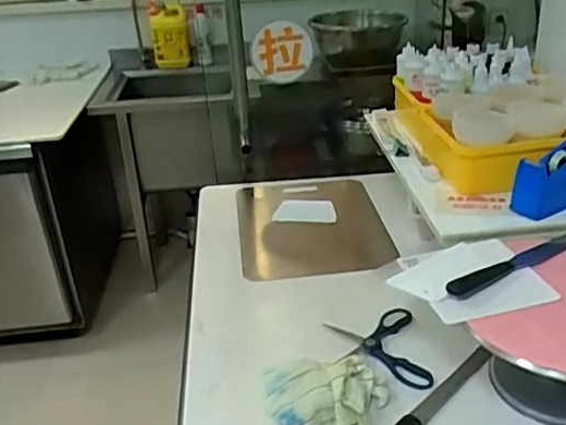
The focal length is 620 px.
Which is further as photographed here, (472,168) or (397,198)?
(397,198)

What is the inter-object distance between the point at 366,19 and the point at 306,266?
1526mm

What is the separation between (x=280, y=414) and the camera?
787 millimetres

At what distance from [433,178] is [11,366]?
6.347 ft

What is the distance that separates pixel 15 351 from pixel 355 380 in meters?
2.036

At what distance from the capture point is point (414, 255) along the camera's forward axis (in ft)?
2.902

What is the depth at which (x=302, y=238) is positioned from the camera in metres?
1.244

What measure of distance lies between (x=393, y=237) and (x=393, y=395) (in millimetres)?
459

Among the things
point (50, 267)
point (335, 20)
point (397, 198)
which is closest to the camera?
point (397, 198)

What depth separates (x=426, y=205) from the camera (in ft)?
3.349

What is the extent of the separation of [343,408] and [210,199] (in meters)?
0.698

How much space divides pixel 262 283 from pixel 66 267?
1590 millimetres

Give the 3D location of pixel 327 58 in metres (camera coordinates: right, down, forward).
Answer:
(0.174, -0.608, 2.437)

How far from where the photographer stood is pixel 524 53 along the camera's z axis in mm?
1253

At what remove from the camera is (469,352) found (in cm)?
90.1

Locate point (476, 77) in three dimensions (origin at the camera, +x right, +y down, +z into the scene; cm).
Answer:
(38.9, -27.1, 122.7)

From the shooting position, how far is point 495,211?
3.167 ft

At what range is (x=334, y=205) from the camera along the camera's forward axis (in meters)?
1.317

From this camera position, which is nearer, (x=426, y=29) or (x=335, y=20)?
(x=426, y=29)

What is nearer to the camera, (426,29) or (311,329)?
(311,329)

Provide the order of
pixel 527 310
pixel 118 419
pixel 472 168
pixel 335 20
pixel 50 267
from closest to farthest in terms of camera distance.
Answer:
pixel 527 310, pixel 472 168, pixel 118 419, pixel 50 267, pixel 335 20

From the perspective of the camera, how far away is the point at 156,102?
7.845ft

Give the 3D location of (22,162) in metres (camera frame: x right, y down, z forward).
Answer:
(-0.821, -0.156, 2.004)
